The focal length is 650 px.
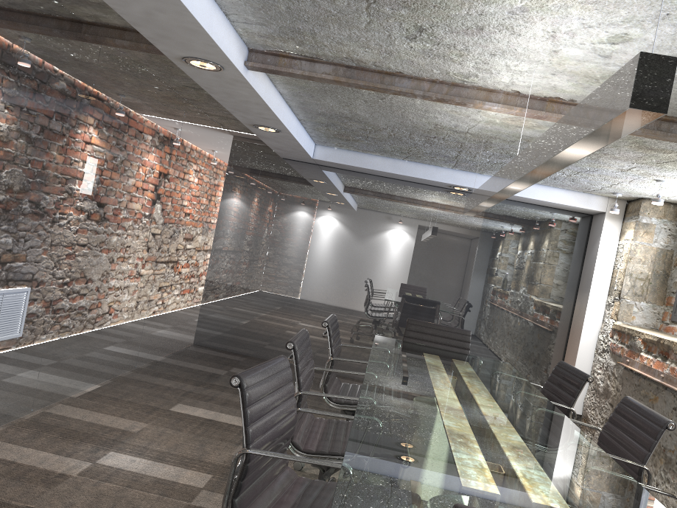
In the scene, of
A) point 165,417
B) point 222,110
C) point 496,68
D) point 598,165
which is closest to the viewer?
point 496,68

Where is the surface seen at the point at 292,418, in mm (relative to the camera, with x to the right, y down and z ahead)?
(-158, 569, 2258)

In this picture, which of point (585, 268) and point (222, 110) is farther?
point (585, 268)

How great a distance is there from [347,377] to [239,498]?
15.2 feet

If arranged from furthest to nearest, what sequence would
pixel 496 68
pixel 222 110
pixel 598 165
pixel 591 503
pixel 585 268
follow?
pixel 585 268 → pixel 222 110 → pixel 598 165 → pixel 496 68 → pixel 591 503

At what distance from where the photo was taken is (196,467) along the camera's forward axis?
3.35 meters

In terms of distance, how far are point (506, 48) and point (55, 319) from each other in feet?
9.22

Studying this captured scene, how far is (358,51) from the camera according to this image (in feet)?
9.88

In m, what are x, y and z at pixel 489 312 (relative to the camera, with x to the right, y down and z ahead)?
(1.46, 0.57, 6.33)

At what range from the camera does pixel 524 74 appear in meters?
2.88

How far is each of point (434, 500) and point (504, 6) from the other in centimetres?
159

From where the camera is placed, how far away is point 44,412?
3.71 meters

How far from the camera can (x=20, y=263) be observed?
3.26 meters

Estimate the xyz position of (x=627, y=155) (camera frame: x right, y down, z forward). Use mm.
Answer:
(1793, -609, 4087)

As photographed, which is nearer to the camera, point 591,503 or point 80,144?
point 591,503

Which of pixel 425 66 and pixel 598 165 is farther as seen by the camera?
pixel 598 165

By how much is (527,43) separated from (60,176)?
2.44m

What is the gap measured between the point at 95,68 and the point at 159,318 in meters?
2.42

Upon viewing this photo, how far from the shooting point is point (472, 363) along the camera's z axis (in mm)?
3992

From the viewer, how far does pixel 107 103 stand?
12.6 feet

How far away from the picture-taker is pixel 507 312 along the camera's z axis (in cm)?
631

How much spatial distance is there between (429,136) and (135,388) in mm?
2742

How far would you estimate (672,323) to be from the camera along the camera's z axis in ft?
17.5
